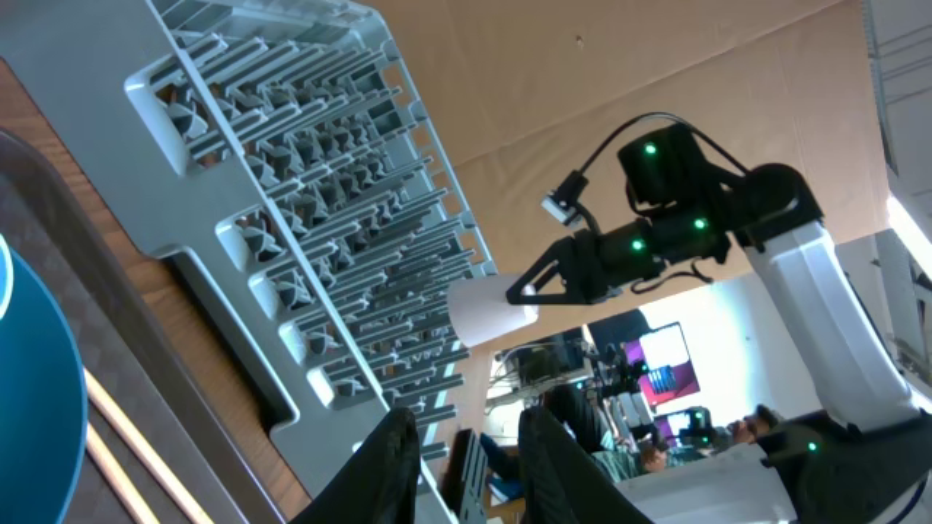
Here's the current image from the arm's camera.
<question>Suppose you stand behind the camera facing the same way. Which shoulder, left or right, is the blue plate @ column 44, row 393 farther from?</question>
<answer>Right.</answer>
<question>Assuming grippers parked at each side edge of the image and the closer one picks things up, will the right gripper pick up the blue plate @ column 44, row 393?</question>
<answer>No.</answer>
